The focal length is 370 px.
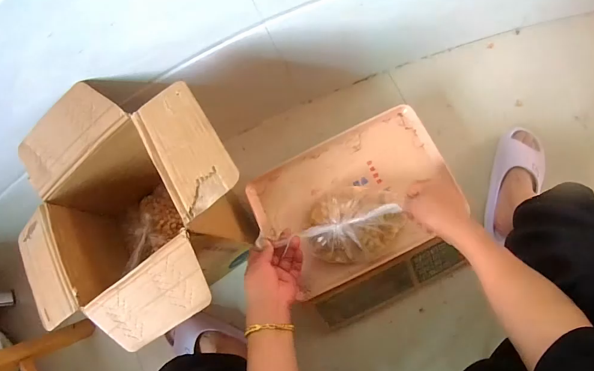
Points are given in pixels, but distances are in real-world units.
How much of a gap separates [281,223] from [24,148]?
1.510 ft

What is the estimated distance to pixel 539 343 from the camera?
26.4 cm

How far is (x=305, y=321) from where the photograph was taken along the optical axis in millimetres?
636

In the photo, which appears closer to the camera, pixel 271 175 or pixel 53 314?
pixel 53 314

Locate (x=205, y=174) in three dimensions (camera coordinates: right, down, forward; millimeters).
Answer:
(-112, -15, 449)

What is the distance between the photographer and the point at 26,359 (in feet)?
1.818

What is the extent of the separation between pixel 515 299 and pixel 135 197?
0.634m

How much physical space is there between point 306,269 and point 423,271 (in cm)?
22.6

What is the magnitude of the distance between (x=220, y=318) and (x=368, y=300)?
282mm

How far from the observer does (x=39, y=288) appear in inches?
18.83

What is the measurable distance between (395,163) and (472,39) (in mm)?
424

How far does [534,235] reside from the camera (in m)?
0.390

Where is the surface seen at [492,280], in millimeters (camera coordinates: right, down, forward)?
(212, 98, 353)

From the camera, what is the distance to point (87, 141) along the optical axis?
49.7 centimetres

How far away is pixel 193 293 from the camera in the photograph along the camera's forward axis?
17.60 inches

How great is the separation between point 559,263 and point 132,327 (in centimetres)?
53.8

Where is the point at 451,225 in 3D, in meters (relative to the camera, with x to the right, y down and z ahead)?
(0.185, 0.045, 0.417)

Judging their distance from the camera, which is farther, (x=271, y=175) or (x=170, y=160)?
(x=271, y=175)

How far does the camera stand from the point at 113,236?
627 mm

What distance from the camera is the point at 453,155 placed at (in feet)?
2.346
